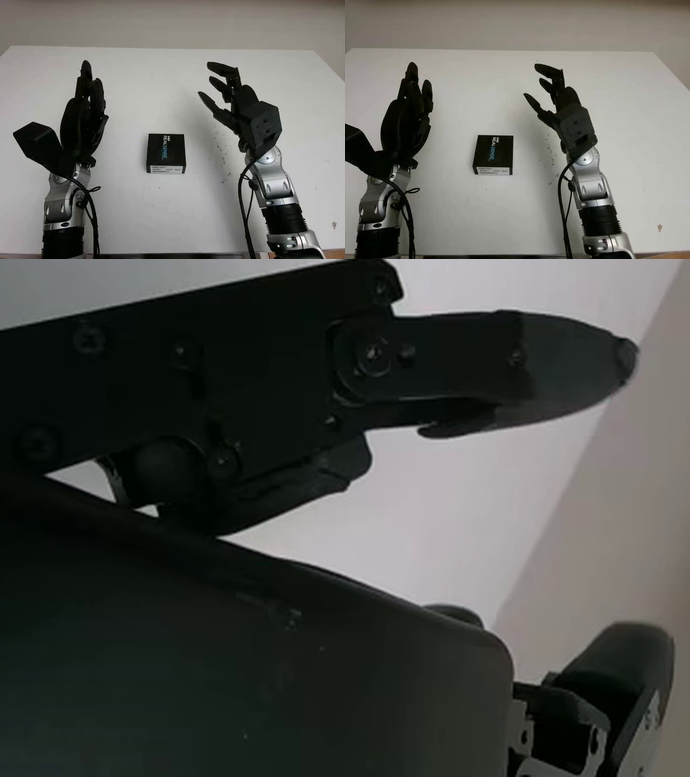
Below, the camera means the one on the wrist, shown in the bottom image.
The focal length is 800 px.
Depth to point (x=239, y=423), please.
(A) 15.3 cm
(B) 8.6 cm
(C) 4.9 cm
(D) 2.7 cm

B

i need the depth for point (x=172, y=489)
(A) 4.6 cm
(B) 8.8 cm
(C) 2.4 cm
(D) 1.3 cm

B

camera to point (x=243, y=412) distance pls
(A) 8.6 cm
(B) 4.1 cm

A

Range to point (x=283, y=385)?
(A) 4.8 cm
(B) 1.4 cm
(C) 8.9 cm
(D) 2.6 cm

C

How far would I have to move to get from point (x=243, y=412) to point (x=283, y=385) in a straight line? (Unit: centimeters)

0.6 cm

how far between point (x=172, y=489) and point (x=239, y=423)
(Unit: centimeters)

1.0 cm

